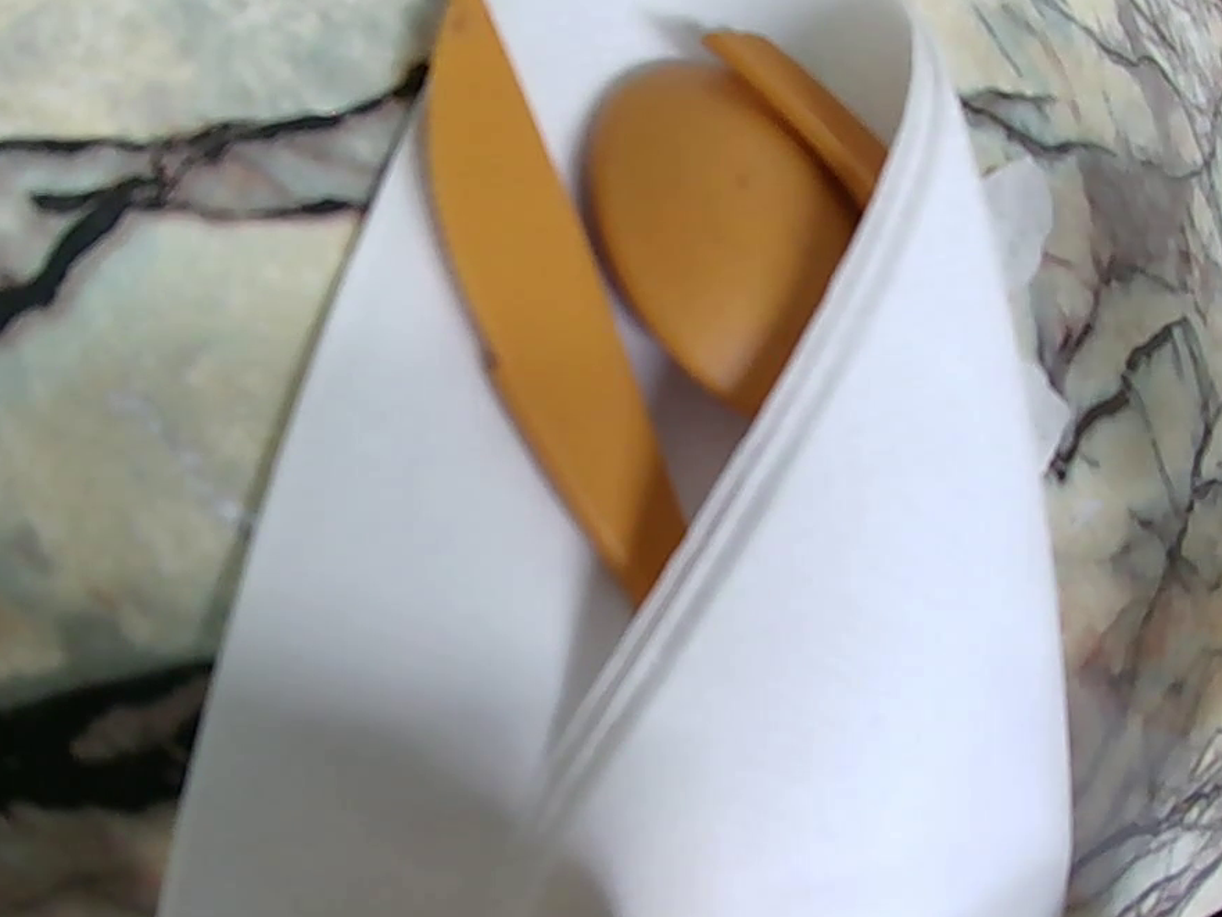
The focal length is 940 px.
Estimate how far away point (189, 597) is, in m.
0.068
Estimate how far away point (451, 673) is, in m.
0.079
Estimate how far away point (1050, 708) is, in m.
0.119
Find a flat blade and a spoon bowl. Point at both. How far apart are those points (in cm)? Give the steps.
Flat blade: pixel (536, 292), depth ≈ 7.8 cm
Spoon bowl: pixel (702, 236), depth ≈ 8.2 cm
Gap in the image plane ≈ 1.6 cm
Depth gap = 8.2 - 7.8 = 0.4 cm
Straight-line distance = sqrt(gap in the image plane^2 + depth gap^2) = sqrt(1.6^2 + 0.4^2) = 1.6 cm
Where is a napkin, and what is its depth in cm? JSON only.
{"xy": [397, 666], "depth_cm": 7.7}
